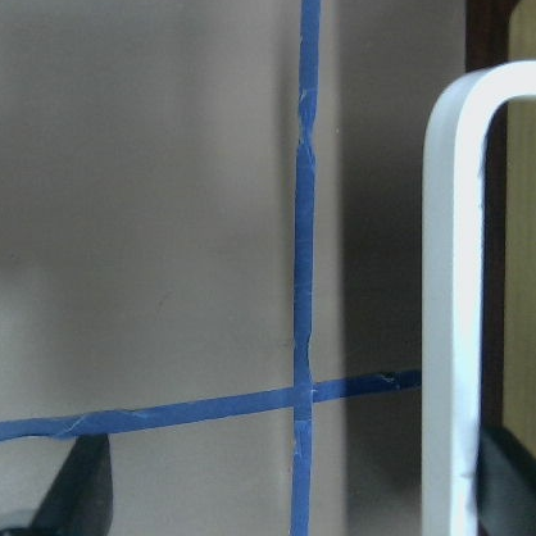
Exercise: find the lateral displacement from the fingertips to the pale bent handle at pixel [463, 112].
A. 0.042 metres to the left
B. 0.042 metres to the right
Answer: B
